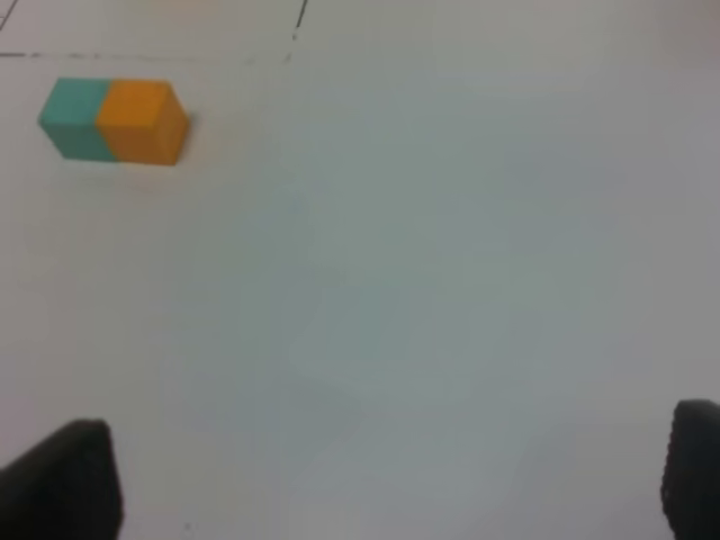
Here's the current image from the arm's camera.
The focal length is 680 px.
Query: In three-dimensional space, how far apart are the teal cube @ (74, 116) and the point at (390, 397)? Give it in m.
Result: 0.262 metres
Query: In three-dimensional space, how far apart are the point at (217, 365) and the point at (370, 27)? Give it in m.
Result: 0.280 metres
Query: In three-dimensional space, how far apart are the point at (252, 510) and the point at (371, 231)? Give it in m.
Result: 0.171 metres
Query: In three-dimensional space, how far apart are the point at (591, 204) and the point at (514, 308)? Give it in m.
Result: 0.086 metres
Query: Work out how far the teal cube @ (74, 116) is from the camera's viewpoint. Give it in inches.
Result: 16.8 inches
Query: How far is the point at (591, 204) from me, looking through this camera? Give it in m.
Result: 0.409 metres
